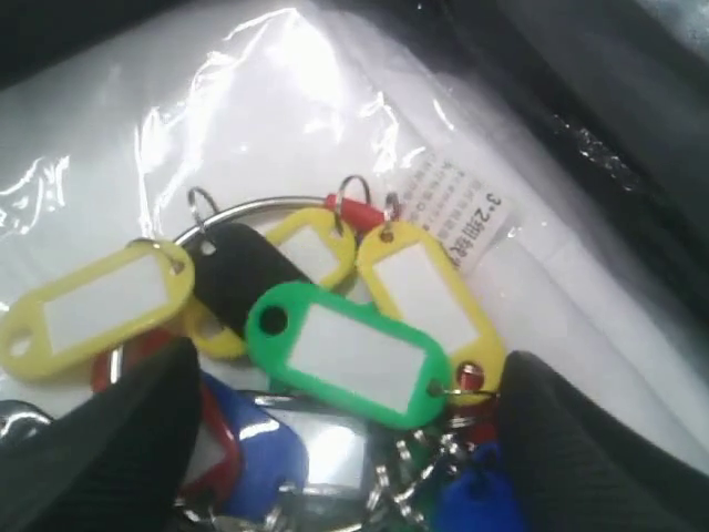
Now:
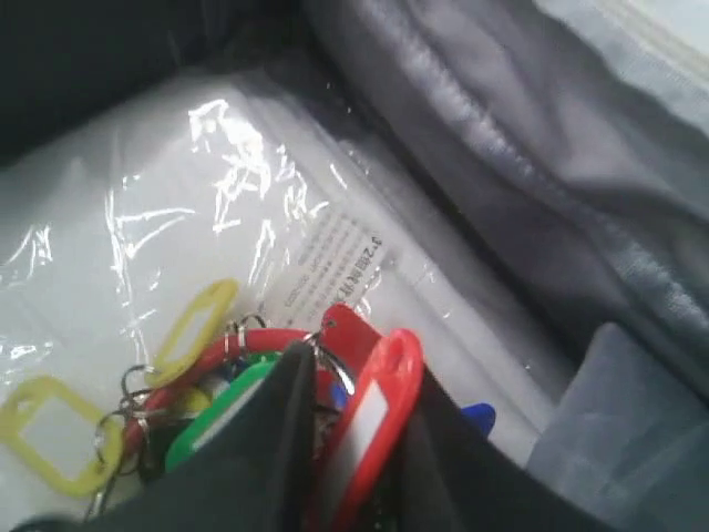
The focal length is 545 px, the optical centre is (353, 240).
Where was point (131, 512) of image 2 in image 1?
on the gripper
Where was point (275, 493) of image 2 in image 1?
on the gripper
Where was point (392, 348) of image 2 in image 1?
moved
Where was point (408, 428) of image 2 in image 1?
on the gripper
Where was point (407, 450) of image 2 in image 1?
on the gripper
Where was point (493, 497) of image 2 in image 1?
on the gripper
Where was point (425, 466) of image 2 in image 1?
on the gripper
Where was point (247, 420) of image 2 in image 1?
on the gripper
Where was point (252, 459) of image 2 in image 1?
on the gripper
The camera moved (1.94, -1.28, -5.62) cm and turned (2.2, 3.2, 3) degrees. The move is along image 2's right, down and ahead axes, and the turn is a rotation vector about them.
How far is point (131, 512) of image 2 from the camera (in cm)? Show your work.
In image 1: it moves with the camera, so can't triangulate
Estimated depth ≈ 5.7 cm
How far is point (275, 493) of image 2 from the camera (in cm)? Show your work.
In image 1: it moves with the camera, so can't triangulate
Estimated depth ≈ 6.3 cm
